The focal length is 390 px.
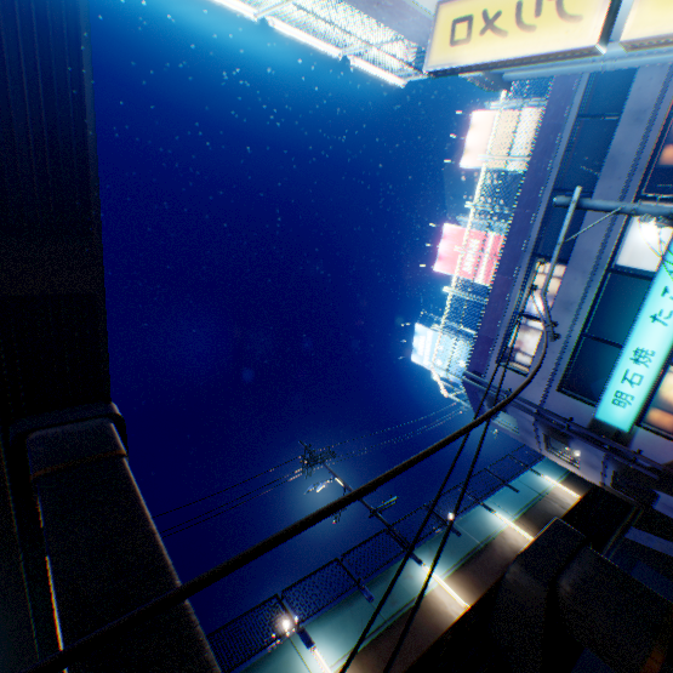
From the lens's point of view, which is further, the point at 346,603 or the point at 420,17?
the point at 346,603

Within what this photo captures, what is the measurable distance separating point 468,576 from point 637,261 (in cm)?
1359

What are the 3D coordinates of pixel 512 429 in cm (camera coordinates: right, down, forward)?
(966, 518, 2123)

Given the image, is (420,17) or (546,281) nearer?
(420,17)

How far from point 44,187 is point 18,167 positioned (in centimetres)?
94

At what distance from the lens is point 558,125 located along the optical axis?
16.3 metres

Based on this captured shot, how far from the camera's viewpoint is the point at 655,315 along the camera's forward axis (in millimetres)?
14307

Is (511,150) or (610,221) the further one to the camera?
(511,150)

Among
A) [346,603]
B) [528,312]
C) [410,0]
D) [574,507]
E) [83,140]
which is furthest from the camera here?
[574,507]

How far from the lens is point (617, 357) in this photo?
1528cm

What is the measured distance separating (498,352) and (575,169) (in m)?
8.51

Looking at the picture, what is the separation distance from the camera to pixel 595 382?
1662 centimetres

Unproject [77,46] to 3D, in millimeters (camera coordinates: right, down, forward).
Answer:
(-9574, -10658, 14524)

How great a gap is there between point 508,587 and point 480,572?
1173 millimetres

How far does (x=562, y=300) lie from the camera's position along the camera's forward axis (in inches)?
659

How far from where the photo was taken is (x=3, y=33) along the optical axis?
1307cm

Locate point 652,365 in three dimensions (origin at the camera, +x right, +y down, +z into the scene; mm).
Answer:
(11792, 1120, 14484)

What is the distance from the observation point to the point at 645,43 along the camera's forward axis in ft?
14.1

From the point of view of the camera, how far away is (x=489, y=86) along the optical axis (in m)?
7.95

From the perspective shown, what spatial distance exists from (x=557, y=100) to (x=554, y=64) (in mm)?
12157

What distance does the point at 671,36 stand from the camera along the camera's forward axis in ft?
13.5

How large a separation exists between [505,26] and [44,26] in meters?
16.5

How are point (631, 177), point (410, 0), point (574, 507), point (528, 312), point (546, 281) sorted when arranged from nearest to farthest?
point (410, 0), point (546, 281), point (631, 177), point (528, 312), point (574, 507)
